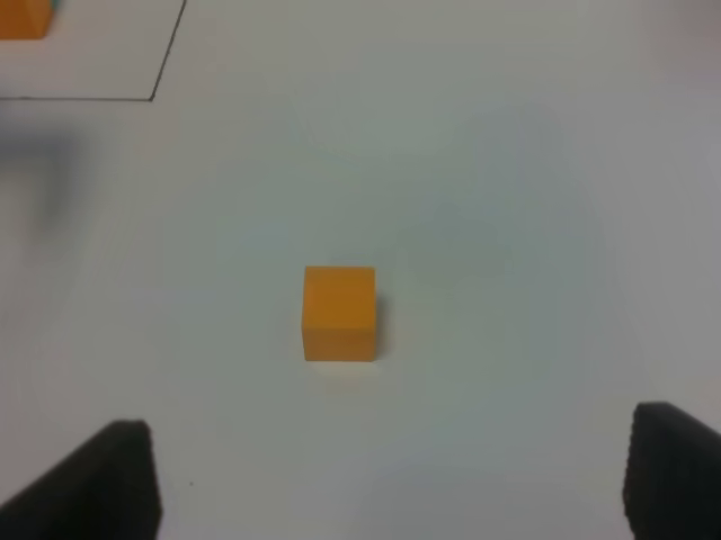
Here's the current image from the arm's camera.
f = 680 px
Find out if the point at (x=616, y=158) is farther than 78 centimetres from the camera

No

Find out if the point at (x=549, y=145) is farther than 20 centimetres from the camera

Yes

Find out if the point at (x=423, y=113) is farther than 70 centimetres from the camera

No

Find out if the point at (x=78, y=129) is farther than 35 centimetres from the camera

Yes

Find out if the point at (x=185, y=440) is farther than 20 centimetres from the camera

Yes

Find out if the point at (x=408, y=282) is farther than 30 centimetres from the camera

Yes

